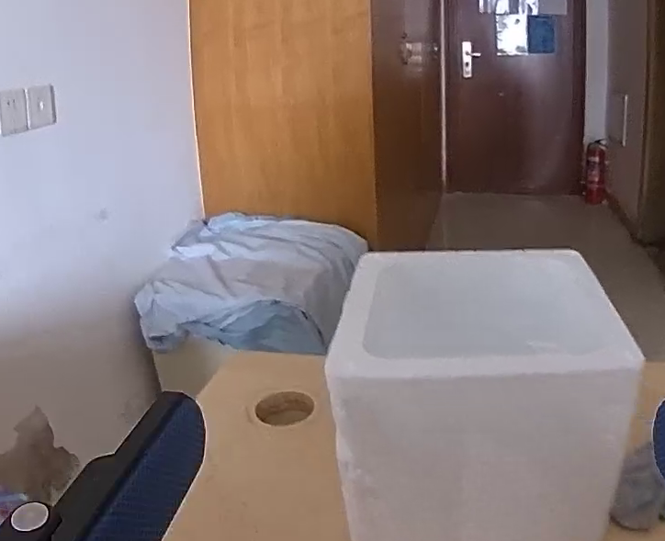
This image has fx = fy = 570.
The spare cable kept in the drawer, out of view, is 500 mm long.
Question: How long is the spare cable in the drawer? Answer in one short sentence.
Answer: The spare cable is 500 mm long.

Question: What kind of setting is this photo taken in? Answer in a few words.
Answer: Indoors, in a room

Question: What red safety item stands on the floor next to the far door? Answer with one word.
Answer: Extinguisher

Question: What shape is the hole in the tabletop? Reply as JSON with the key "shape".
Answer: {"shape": "round"}

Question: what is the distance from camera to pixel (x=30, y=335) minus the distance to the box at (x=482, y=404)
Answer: 0.81 m

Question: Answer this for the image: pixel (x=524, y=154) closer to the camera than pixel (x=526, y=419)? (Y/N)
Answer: N

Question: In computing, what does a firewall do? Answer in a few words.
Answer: Filters network traffic

